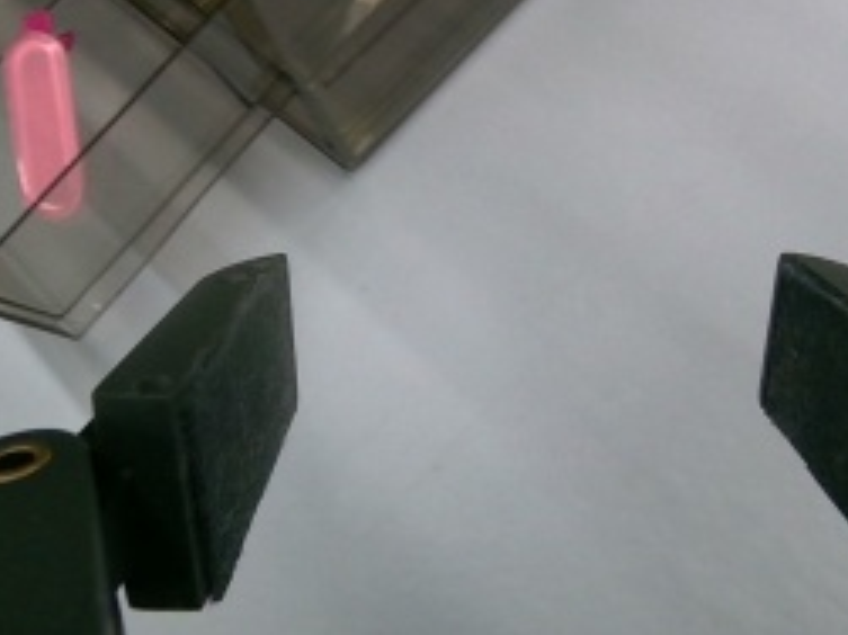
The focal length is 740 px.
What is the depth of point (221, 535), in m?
0.071
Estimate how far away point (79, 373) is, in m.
0.193
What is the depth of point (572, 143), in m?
0.196
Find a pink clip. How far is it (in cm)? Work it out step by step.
Pixel: (38, 52)
Edges: (7, 117), (74, 112)
Apparent size = √((74 - 7)² + (117 - 112)²) = 67 px
Physical size ≈ 1.5 cm
Distance = focal length × physical size / apparent size = 740 × 1.5 / 67 = 16.6 cm
